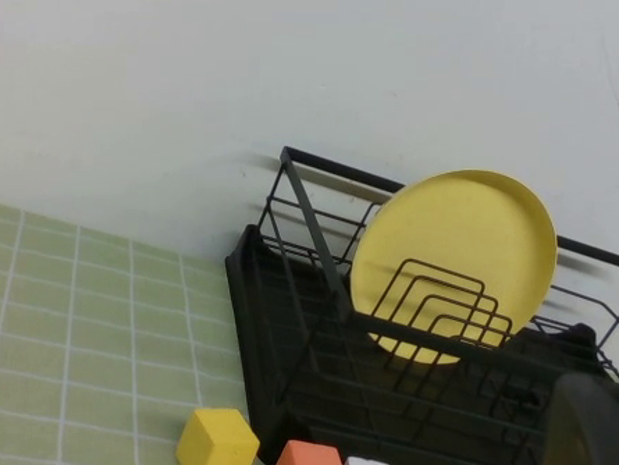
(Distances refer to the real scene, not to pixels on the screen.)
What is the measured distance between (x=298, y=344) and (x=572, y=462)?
633 mm

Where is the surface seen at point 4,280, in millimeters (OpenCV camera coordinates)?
(-250, 39, 686)

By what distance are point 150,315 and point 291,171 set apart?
189 millimetres

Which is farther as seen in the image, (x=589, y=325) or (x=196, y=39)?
(x=589, y=325)

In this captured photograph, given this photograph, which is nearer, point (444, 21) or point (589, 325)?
point (444, 21)

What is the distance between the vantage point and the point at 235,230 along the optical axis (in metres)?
0.848

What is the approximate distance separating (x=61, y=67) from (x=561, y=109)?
488 millimetres

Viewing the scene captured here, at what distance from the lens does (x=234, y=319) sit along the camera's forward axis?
77.0 cm

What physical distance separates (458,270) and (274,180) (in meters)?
0.200

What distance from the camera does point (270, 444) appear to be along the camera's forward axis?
0.598m

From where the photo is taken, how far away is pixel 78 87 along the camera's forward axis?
75.6cm

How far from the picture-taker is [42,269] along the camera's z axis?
2.366 feet

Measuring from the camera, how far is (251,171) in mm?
824

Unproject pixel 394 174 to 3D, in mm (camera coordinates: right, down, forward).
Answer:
(86, -59, 855)

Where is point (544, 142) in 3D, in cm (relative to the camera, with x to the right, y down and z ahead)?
(24.1, -9.2, 87.0)

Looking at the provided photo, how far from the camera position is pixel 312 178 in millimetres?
843

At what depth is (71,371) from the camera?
613mm

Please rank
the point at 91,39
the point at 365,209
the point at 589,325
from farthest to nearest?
the point at 589,325, the point at 365,209, the point at 91,39

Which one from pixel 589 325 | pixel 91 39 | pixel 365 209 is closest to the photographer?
pixel 91 39

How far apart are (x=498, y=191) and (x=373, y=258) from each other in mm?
136

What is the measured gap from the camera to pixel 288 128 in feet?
2.664

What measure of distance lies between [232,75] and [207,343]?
249 millimetres

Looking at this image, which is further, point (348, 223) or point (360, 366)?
point (348, 223)
